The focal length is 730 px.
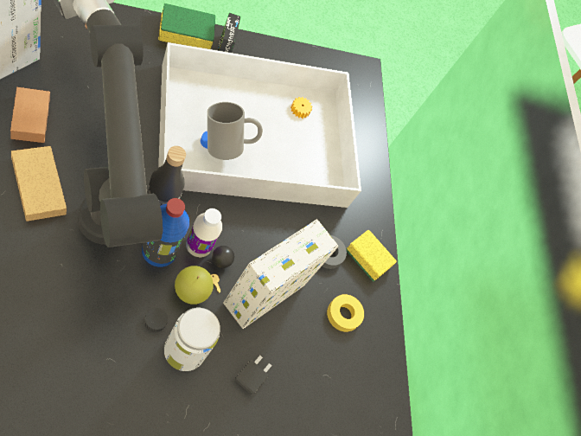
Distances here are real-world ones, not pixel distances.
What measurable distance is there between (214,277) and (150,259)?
124 mm

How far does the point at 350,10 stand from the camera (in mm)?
2817

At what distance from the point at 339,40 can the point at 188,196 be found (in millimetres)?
1485

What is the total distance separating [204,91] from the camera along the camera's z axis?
61.38 inches

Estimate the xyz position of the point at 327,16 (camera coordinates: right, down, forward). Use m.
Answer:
(0.140, -0.764, 2.763)

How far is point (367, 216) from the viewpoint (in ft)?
5.074

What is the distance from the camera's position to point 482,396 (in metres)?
1.492

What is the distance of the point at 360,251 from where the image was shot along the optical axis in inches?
57.60

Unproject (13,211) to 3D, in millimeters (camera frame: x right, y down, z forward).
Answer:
(-498, -12, 1314)

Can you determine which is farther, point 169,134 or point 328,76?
point 328,76

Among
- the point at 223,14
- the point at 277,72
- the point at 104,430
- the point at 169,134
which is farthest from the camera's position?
the point at 223,14

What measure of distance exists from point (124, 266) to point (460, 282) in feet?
2.471

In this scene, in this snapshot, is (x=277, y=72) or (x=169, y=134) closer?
(x=169, y=134)

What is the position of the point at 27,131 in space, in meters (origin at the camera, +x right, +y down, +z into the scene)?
(-0.490, -0.160, 1.358)

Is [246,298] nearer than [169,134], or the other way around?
[246,298]

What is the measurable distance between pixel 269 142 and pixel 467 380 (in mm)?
663

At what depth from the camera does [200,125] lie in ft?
4.977

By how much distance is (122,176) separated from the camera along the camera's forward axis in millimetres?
1134

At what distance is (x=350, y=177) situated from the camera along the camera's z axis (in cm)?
152.9

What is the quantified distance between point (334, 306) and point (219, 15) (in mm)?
1532

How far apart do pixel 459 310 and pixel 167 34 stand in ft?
2.896

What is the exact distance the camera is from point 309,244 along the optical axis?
1249 millimetres

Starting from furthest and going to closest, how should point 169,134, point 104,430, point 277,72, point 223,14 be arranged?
point 223,14, point 277,72, point 169,134, point 104,430
